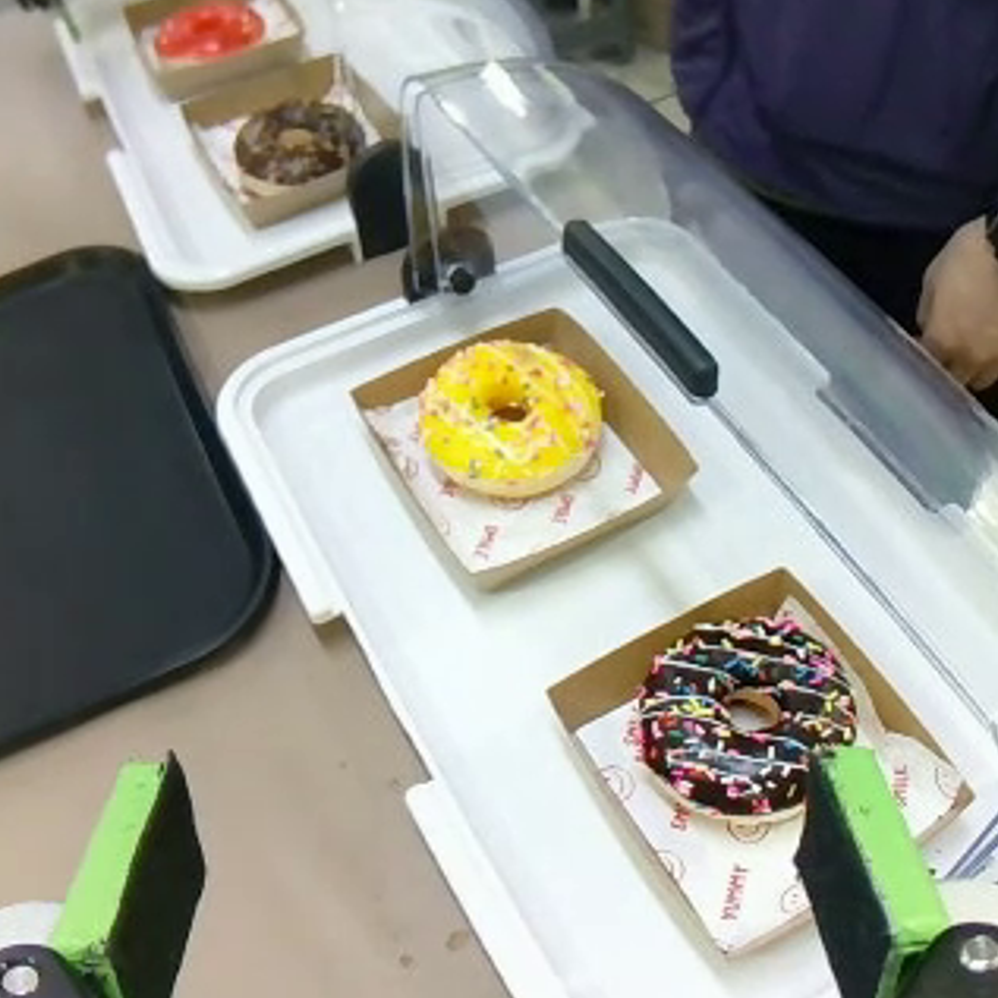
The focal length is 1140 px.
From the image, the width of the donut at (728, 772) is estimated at 9 centimeters.
